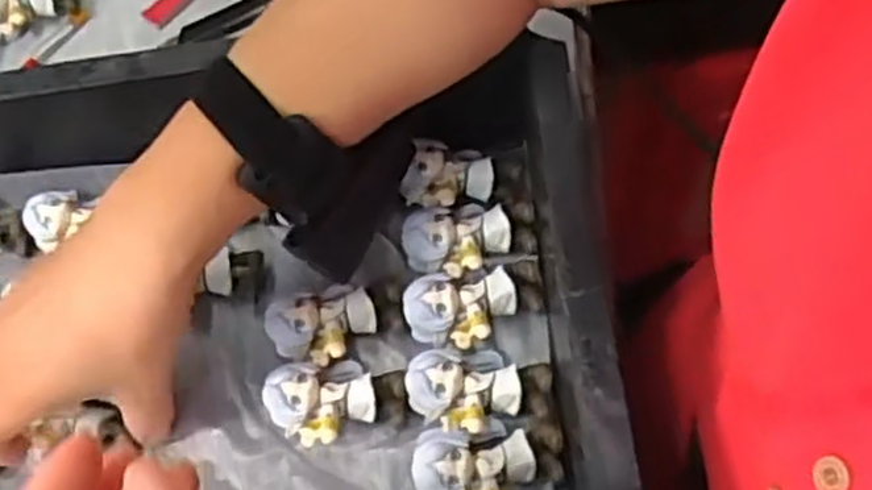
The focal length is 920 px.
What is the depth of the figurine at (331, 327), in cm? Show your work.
Edge pixels: (265, 334), (400, 305)
Actual size ≈ 6.6 cm
Size in pixels = √((400 − 265)² + (334 − 305)²) = 138 px
Distance = focal length × actual size ÷ size in pixels = 920 × 6.6 ÷ 138 = 44.0 cm
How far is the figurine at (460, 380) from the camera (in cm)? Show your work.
Edge pixels: (405, 387), (521, 379)
Actual size ≈ 5.3 cm
Size in pixels = √((521 − 405)² + (387 − 379)²) = 116 px
Distance = focal length × actual size ÷ size in pixels = 920 × 5.3 ÷ 116 = 42.0 cm
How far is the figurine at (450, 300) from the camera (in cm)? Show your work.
Edge pixels: (406, 322), (512, 279)
Actual size ≈ 5.5 cm
Size in pixels = √((512 − 406)² + (322 − 279)²) = 114 px
Distance = focal length × actual size ÷ size in pixels = 920 × 5.5 ÷ 114 = 44.4 cm
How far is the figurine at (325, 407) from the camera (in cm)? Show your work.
Edge pixels: (261, 395), (380, 395)
Actual size ≈ 5.5 cm
Size in pixels = 380 − 261 = 119 px
Distance = focal length × actual size ÷ size in pixels = 920 × 5.5 ÷ 119 = 42.5 cm
